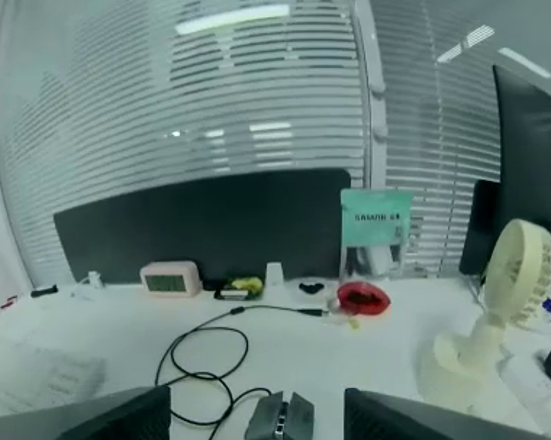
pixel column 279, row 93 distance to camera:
48.7 cm
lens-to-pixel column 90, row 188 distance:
52.9 cm
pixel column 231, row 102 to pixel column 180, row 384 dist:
56.2 cm
